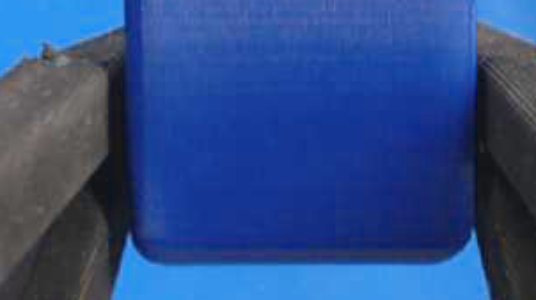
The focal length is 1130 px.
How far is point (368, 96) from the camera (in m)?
0.133
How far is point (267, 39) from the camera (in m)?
0.133
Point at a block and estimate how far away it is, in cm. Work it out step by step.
Location: (300, 55)
Edges: (126, 93), (474, 93)
Apparent size = 474 - 126 = 348 px
Actual size ≈ 4.1 cm
Distance = focal length × actual size / apparent size = 1130 × 4.1 / 348 = 13.3 cm
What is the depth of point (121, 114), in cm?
14.6
